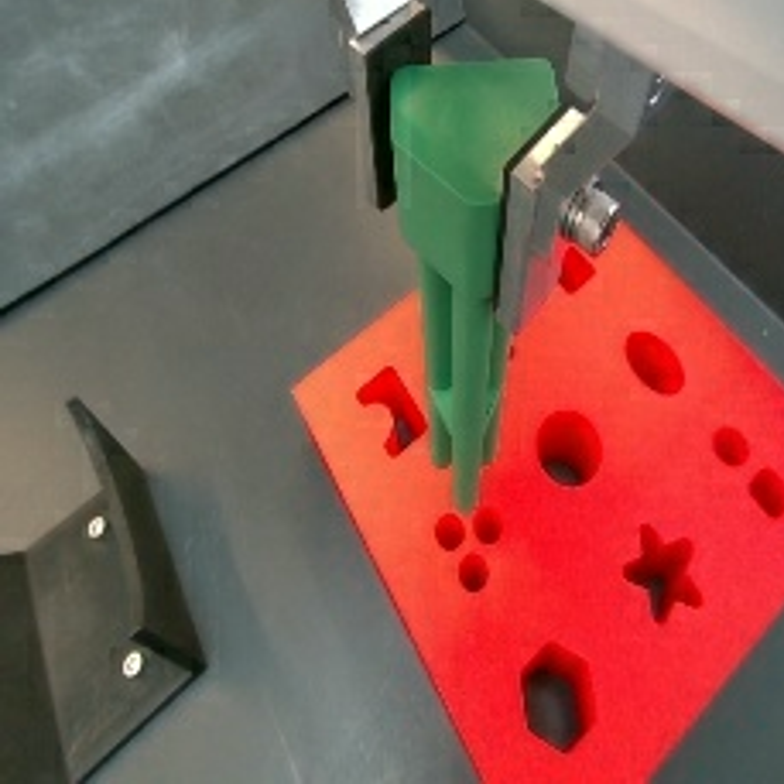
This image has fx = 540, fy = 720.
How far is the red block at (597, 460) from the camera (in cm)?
27.7
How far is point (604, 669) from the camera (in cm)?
24.6
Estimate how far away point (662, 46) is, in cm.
7.1
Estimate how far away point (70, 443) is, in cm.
37.3
